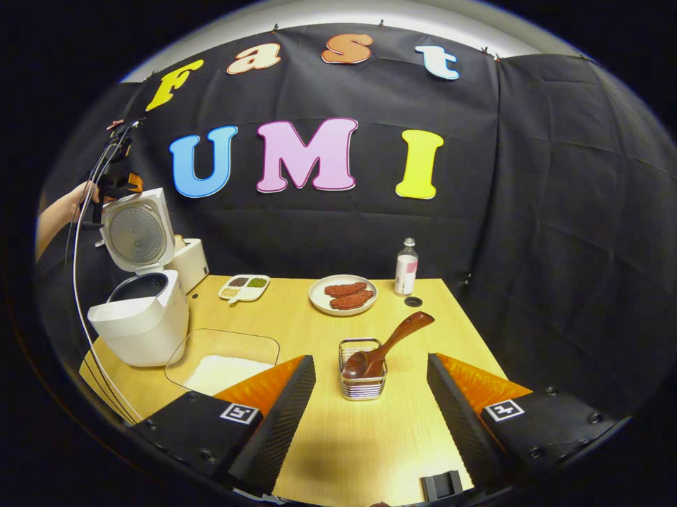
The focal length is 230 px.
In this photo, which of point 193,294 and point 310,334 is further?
point 193,294

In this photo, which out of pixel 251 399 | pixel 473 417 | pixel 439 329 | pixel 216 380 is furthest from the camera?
pixel 439 329

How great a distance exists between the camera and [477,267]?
913 mm

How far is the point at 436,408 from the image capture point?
274 millimetres

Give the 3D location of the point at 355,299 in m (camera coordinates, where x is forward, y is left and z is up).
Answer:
(0.627, -0.047, -0.147)

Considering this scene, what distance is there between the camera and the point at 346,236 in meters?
0.845

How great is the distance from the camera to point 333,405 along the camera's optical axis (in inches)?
12.10

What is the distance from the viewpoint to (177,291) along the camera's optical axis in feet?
1.506

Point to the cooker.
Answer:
(139, 320)

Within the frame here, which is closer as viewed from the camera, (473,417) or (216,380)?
(473,417)

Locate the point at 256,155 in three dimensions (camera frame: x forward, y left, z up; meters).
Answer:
(0.723, 0.312, 0.400)

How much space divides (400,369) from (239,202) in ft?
2.591

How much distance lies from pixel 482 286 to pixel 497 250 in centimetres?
21.0

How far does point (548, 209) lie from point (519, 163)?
0.260 metres

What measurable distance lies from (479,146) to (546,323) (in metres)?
0.866

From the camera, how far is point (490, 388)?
0.235ft

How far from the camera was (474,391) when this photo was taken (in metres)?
0.073

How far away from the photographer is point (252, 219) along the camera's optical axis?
0.804 meters
